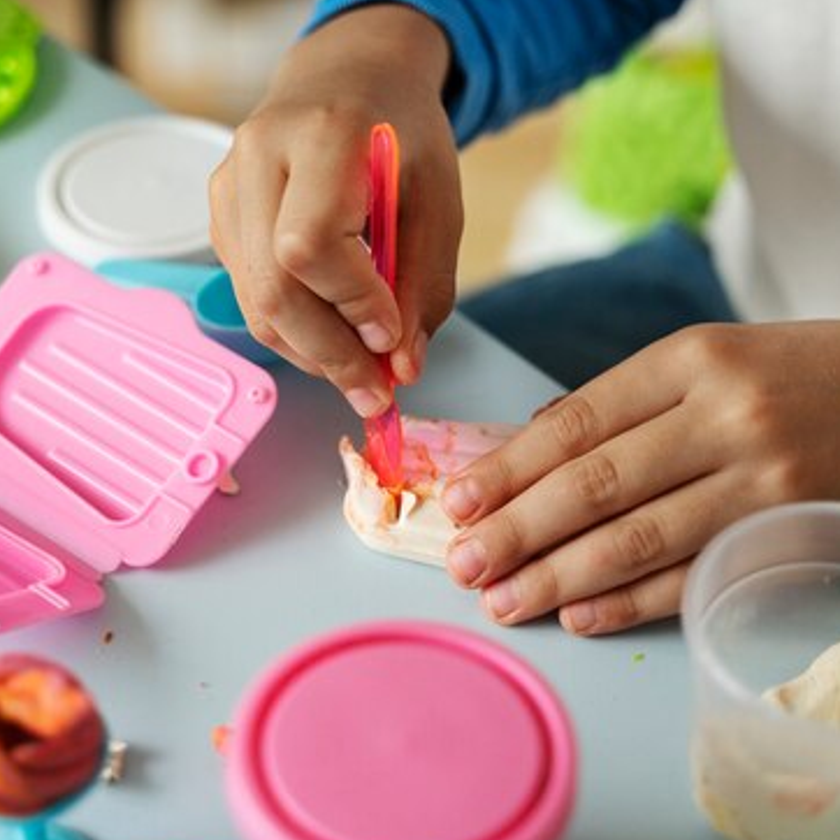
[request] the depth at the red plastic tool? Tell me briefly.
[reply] Depth: 0.568m.
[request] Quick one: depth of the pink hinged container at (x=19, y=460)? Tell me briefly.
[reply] Close to 0.569m.
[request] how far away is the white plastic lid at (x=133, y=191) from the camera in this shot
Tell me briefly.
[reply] The camera is 0.657m from the white plastic lid at (x=133, y=191).
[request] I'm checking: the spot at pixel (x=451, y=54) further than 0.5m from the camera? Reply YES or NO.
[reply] YES
